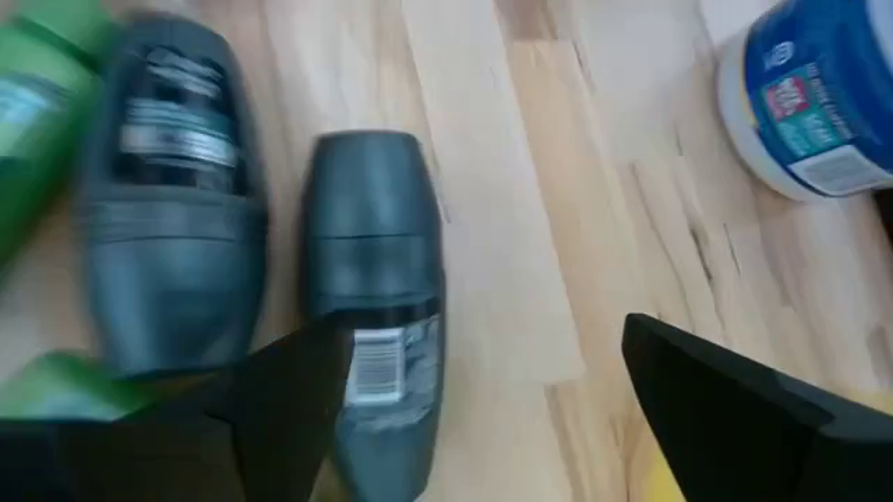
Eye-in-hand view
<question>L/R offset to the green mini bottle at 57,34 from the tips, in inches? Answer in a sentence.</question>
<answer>Measured sideways from the fingers, the position of the green mini bottle at 57,34 is 4.7 inches to the left.</answer>
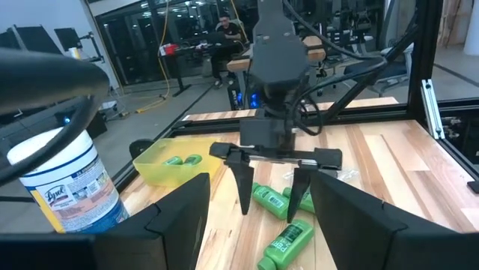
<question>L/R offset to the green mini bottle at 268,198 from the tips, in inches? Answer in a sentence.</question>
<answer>Measured sideways from the fingers, the position of the green mini bottle at 268,198 is 1.5 inches to the right.</answer>
